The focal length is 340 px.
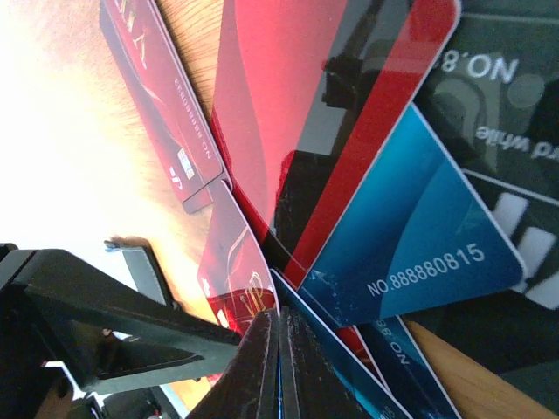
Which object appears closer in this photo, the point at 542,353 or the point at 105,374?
the point at 542,353

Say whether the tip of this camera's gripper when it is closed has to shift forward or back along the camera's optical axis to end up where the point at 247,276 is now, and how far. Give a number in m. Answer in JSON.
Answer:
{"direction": "forward", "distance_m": 0.020}

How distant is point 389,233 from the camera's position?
0.061 m

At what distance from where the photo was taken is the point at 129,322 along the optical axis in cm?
11.4

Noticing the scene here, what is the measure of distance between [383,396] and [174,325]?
0.071m

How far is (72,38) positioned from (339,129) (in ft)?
0.642

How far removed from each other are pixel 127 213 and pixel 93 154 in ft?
0.187

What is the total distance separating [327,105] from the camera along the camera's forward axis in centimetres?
6.2

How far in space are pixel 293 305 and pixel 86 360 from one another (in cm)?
8.9

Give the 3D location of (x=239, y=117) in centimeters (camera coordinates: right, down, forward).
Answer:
(-0.9, -2.3, 8.8)

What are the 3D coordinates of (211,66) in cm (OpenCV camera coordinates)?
(-1.8, -3.8, 9.3)

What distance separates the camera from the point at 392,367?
0.250 feet

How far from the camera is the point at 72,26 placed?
0.588 feet

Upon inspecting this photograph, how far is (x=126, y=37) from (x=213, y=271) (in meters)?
0.097

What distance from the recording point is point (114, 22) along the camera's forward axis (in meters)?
0.132

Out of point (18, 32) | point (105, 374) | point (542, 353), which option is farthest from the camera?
point (18, 32)

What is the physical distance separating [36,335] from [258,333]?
97 mm

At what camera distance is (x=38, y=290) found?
109 millimetres

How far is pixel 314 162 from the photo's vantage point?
7.0 cm

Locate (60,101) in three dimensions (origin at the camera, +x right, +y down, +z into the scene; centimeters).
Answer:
(-17.8, -8.7, 28.1)

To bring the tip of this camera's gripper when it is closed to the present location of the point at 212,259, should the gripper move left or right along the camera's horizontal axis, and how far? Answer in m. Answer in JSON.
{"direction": "left", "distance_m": 0.027}

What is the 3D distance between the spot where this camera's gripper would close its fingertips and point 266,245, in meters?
0.023

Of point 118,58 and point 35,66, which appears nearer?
point 118,58

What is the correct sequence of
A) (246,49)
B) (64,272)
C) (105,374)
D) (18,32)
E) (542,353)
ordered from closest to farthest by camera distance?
(542,353) < (246,49) < (64,272) < (105,374) < (18,32)

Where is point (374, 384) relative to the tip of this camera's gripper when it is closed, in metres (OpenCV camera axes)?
(0.022, 0.008, -0.014)

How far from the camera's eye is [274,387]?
60mm
